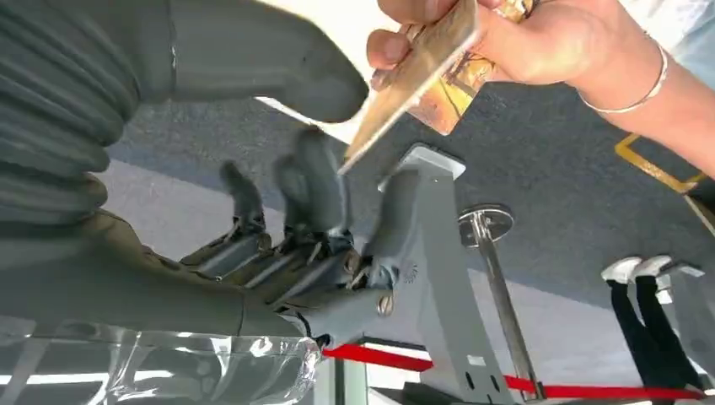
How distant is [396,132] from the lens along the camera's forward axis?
4.929 ft

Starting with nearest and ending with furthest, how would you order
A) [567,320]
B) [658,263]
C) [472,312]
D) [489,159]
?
[472,312] → [489,159] → [658,263] → [567,320]

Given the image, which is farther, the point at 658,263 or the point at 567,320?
the point at 567,320

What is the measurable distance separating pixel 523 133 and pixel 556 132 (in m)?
0.139

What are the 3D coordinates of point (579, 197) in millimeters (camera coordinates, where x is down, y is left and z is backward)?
(-38, -1145, -1870)

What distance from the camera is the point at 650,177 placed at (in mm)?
1758

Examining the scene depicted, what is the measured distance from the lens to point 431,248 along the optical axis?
133.1 centimetres

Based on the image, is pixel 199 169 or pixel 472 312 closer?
pixel 472 312

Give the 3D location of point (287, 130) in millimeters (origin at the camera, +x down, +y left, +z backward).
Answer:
(-307, 290, -1495)

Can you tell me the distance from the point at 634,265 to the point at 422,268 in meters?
1.990

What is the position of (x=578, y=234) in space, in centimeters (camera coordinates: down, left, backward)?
(17.6, -130.9, -214.6)

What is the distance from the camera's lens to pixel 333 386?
3.457 metres

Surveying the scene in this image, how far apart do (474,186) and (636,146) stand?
708 millimetres

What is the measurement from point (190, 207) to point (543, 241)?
2.011 metres

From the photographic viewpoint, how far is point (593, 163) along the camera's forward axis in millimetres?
1673

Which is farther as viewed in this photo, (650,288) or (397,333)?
(397,333)

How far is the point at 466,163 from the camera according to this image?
5.418 feet

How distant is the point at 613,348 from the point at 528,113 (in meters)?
3.756

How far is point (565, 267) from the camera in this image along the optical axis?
96.59 inches

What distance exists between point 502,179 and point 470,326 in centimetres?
82.4

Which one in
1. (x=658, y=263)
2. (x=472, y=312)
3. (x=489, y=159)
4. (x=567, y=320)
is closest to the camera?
(x=472, y=312)

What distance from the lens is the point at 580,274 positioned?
100.34 inches

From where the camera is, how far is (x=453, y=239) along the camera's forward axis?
1.421 meters
